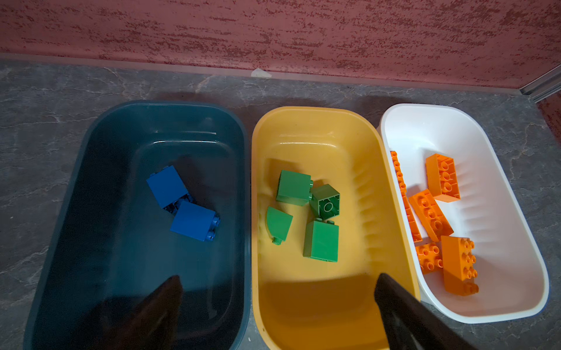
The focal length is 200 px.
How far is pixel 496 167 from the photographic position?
0.861 feet

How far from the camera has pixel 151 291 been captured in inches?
8.45

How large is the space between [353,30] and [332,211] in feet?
0.874

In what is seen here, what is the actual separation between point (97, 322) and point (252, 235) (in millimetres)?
174

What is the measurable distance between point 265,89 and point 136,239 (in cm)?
26.9

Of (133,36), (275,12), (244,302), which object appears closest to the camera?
(244,302)

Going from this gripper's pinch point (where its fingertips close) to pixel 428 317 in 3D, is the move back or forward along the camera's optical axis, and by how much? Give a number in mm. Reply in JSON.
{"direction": "back", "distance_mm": 28}

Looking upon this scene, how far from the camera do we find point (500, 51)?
36.4 cm

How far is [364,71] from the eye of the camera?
386 mm

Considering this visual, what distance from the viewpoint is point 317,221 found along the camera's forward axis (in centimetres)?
23.4

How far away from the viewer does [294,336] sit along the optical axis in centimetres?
19.2

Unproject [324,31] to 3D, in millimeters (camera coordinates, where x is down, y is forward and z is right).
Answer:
(-209, 309, 72)

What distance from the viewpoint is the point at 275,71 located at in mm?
375

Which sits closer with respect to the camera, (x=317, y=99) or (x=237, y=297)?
(x=237, y=297)

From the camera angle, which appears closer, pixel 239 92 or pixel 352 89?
pixel 239 92

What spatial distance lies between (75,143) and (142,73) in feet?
0.436

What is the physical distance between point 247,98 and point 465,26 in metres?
0.367

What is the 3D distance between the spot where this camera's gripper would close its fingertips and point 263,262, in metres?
0.152

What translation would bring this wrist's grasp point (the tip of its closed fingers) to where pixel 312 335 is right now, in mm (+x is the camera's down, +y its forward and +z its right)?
(102, 104, 35)

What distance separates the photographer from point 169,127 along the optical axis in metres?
0.255

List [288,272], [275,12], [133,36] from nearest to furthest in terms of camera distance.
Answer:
[288,272], [275,12], [133,36]

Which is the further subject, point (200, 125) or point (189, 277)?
point (200, 125)

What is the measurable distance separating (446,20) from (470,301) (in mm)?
373

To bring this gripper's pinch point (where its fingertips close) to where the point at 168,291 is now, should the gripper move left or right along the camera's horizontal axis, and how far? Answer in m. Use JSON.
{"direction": "left", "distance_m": 0.046}

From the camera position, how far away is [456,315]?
0.626ft

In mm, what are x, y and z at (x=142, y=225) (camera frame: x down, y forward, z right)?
(58, 234, -162)

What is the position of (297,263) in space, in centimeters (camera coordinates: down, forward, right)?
(10.4, 24.5, 2.3)
